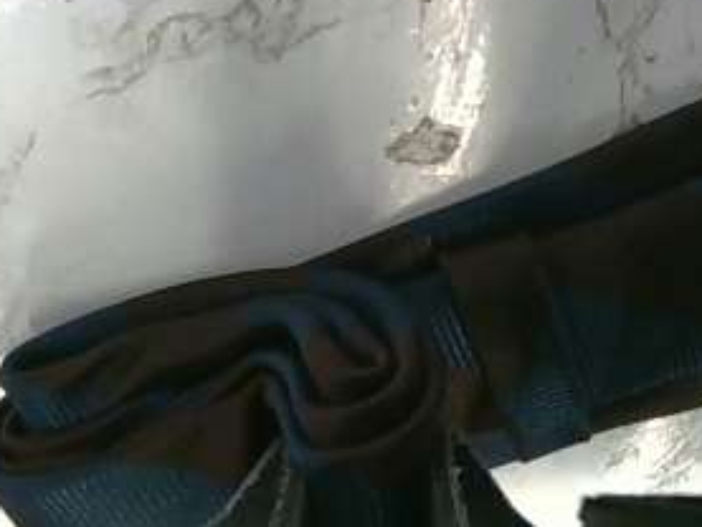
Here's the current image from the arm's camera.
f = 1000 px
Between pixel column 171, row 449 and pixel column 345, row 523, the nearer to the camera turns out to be pixel column 345, row 523.
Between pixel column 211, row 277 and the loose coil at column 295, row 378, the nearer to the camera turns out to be the loose coil at column 295, row 378.
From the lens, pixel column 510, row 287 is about 153 millimetres away.
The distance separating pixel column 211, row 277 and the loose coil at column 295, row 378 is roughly 30 millimetres.
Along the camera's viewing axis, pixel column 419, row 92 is 150 millimetres out.
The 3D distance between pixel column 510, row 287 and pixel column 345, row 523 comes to 47 millimetres.
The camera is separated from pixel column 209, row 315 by 156 millimetres.
